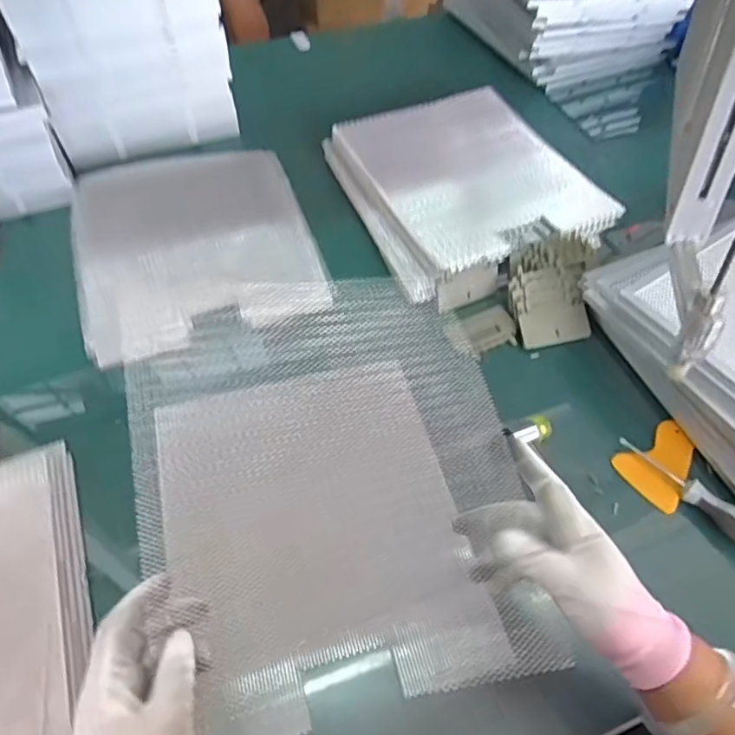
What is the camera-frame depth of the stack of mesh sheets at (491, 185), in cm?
81.3
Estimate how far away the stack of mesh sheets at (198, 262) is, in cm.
74.1
